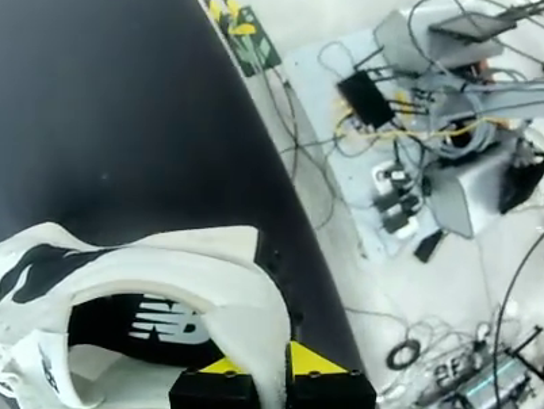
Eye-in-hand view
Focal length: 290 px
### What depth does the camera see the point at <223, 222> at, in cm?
26.2cm

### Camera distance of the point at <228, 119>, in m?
0.249m

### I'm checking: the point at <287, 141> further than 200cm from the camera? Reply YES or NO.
NO

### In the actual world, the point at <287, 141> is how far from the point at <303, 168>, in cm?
11.2cm

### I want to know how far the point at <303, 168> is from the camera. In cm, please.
99.3cm

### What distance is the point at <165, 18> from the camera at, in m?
0.229m

